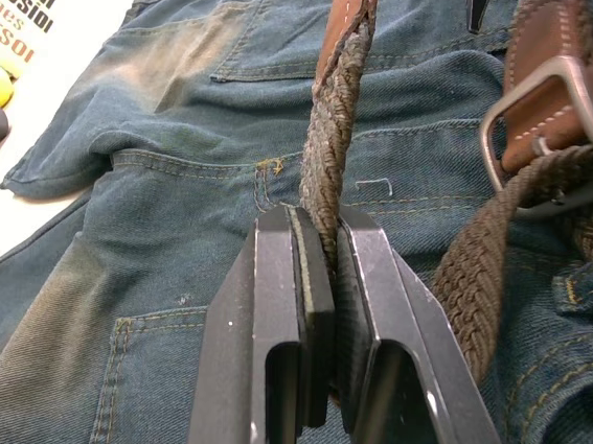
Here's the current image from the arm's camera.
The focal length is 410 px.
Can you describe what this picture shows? A dark gripper is holding a brown braided belt with a metal buckle above blue denim clothing with faded patches.
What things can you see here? Gripper jaws, brown braided belt, metal buckle, blue denim clothing
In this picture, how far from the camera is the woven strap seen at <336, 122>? approx. 8.4 cm
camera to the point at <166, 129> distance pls approx. 26.9 cm
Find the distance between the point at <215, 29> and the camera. approx. 33.8 cm
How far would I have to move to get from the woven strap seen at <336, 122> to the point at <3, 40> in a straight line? approx. 67.4 cm
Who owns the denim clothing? I can't tell from the photo who owns the denim clothing.
